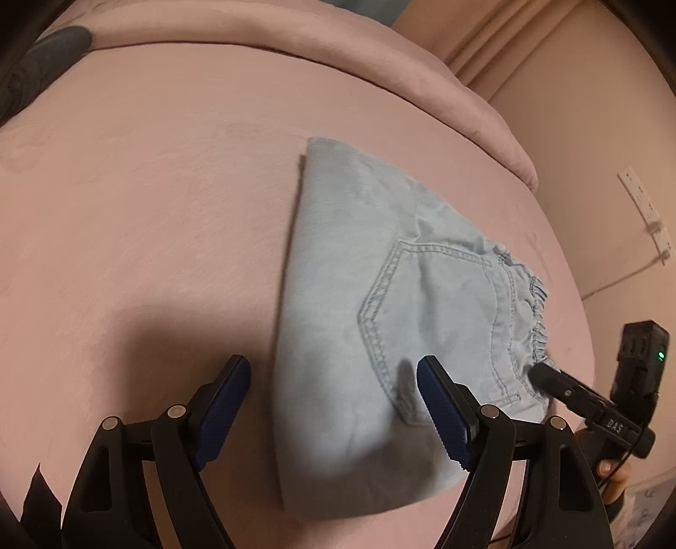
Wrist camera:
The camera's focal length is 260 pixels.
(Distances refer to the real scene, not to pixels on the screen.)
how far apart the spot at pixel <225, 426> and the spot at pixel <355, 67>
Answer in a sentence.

The Euclidean distance from the spot at pixel <225, 426> to the spot at pixel <355, 67> measures 18.9 in.

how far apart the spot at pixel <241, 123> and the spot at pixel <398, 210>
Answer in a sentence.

The Euclidean distance from the spot at pixel <241, 123> to the spot at pixel <398, 210> measures 5.6 in.

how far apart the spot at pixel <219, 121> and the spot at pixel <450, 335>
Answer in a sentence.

The Euclidean distance from the spot at pixel <219, 121> to the spot at pixel <450, 335> measures 8.9 in.

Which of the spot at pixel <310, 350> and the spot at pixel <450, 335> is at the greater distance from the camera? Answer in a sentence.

Of the spot at pixel <310, 350> and the spot at pixel <450, 335>, the one with the larger depth is the spot at pixel <450, 335>.

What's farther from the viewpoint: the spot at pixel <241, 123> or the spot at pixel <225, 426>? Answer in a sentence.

In terms of distance to the camera, between the spot at pixel <241, 123> and the spot at pixel <225, 426> the larger belongs to the spot at pixel <241, 123>.

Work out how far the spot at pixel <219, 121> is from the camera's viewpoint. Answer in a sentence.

The camera is separated from the spot at pixel <219, 121> by 6.3 in.

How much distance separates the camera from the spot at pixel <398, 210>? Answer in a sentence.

The estimated depth of the spot at pixel <398, 210> from the camera is 6.1 in.

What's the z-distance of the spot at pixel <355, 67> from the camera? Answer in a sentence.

The estimated depth of the spot at pixel <355, 67> from the camera is 12.3 in.

